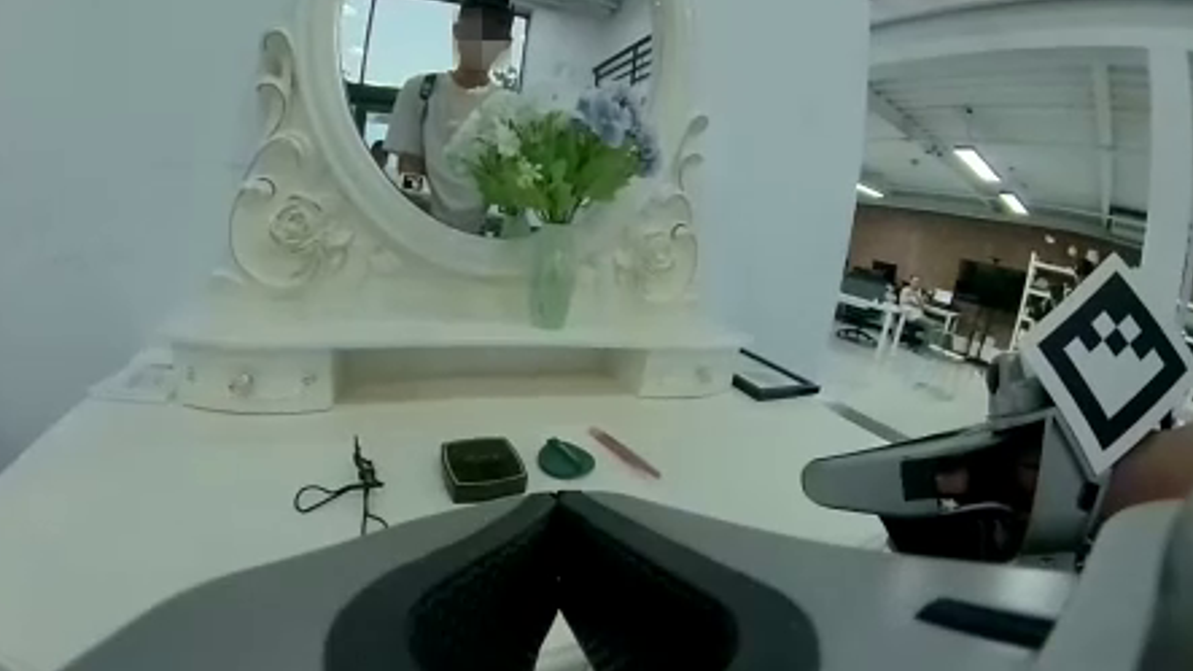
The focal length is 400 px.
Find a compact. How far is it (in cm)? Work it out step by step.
Position in the image: (480, 472)
Edges: (441, 474), (524, 463)
Size in pixels = √((524 - 441)² + (474 - 463)²) = 84 px
Physical size ≈ 7.0 cm
Depth = focal length × physical size / size in pixels = 400 × 7.0 / 84 = 33.3 cm
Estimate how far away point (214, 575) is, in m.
0.19
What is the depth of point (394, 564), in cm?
7.0
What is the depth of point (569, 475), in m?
0.35
